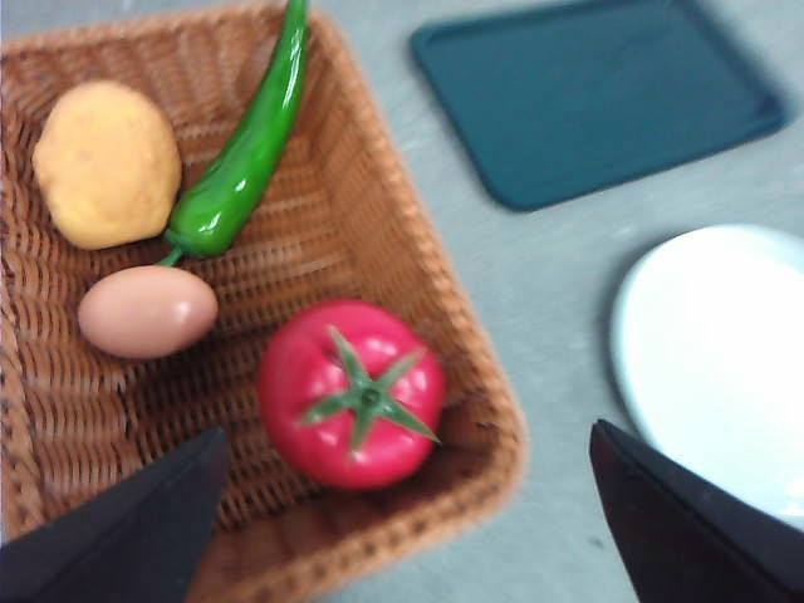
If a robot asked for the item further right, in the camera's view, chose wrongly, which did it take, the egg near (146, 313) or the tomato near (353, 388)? the egg
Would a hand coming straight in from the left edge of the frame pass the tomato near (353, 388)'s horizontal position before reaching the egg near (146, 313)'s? no
